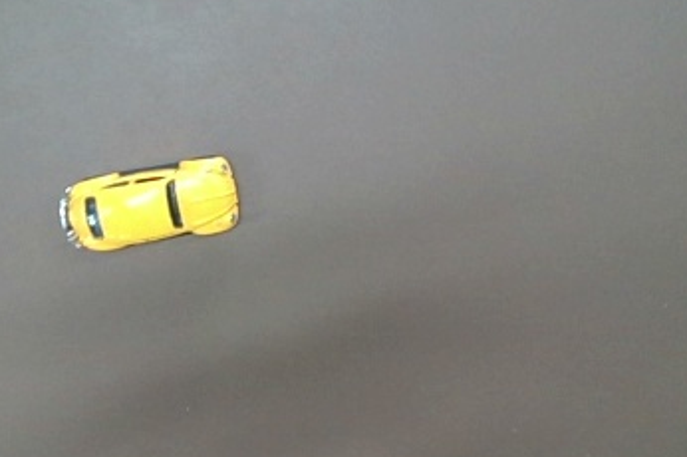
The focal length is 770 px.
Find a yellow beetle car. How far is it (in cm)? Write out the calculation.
Position in the image: (118, 209)
Opposite edges: (59, 218), (236, 191)
Size in the image = sqrt((236 - 59)^2 + (218 - 191)^2) = 179 px
True size: about 11.4 cm
Depth = focal length * true size / size in the image = 770 * 11.4 / 179 = 49.0 cm
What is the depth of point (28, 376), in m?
0.52
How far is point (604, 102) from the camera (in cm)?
49.9
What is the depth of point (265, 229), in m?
0.51
